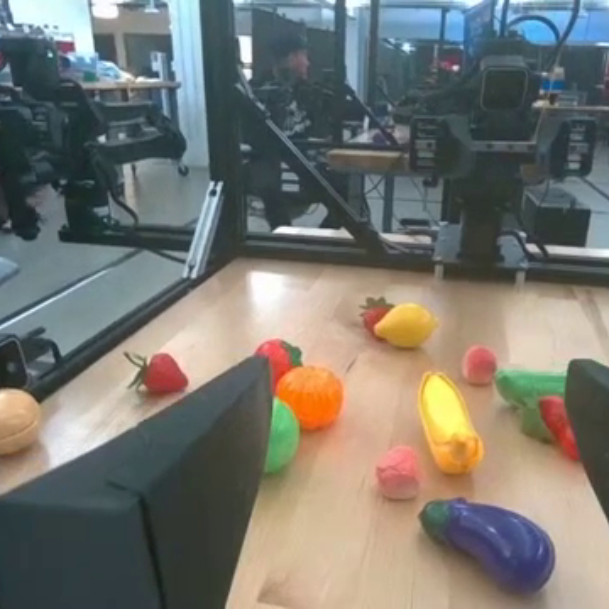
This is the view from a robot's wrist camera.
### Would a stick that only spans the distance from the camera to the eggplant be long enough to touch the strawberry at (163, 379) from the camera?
no

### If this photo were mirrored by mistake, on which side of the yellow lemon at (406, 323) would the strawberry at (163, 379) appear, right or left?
right

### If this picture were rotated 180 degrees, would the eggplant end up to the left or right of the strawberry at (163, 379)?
left

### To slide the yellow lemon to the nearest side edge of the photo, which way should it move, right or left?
right

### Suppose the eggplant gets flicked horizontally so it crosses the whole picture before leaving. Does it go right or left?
left

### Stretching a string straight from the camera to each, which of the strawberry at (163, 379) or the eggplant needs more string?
the strawberry

